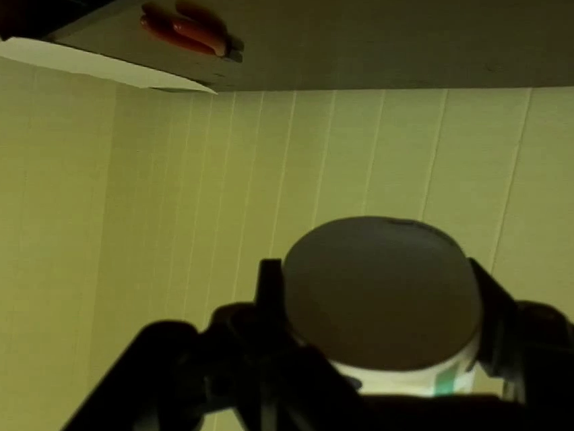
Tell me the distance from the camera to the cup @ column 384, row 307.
0.140 m.
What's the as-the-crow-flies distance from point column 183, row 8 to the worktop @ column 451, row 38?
About 0.173 m apart.
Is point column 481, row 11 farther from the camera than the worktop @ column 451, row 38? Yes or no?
no
